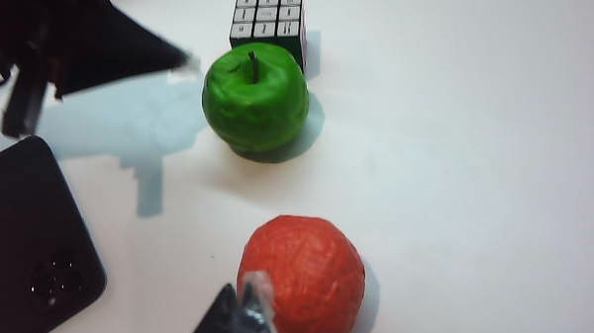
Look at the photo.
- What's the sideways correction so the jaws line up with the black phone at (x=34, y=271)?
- It comes to 164 mm left.
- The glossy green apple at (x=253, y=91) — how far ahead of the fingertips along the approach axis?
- Around 209 mm forward.
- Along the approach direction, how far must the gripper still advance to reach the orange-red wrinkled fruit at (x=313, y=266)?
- 95 mm forward.
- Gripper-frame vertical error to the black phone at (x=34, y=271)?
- In gripper coordinates, the vertical correction needed to align with the black phone at (x=34, y=271) is 169 mm down.
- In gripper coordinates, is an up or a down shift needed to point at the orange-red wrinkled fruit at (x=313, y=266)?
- Move the gripper down.
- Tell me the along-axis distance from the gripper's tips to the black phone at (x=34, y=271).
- 142 mm in the pointing direction.
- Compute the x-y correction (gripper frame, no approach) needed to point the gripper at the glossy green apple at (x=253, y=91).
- The gripper should go 15 mm left and 64 mm down.
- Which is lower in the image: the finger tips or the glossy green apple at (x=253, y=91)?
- In the image, the finger tips appear lower than the glossy green apple at (x=253, y=91).
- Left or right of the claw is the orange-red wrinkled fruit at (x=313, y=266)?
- From what I can see, right.
